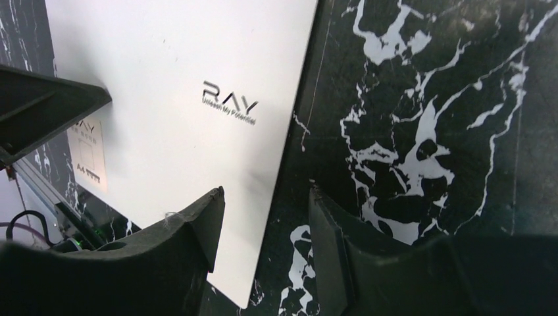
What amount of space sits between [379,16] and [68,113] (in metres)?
0.212

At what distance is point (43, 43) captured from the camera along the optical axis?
30.0 cm

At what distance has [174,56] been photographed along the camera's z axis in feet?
0.577

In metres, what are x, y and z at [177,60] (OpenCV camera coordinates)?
(-0.063, -0.062, 0.175)

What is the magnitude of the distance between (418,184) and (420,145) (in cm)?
1.7

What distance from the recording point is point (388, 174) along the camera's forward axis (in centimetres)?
12.4

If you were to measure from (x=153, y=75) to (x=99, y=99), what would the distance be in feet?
0.199

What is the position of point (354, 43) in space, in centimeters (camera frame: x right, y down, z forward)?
(3.1, -4.8, 11.6)

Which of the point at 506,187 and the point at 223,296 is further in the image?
the point at 223,296

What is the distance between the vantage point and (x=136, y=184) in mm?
253

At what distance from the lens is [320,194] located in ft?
0.421

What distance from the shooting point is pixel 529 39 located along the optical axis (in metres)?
0.086

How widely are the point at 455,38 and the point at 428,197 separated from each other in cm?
6.1

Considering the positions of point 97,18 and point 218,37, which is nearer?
point 218,37

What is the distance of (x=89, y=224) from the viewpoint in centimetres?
38.9

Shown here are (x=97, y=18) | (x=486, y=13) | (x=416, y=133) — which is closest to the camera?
(x=486, y=13)

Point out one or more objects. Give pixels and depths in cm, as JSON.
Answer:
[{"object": "cover", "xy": [177, 79], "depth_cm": 18.0}]

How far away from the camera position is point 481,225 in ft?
0.357
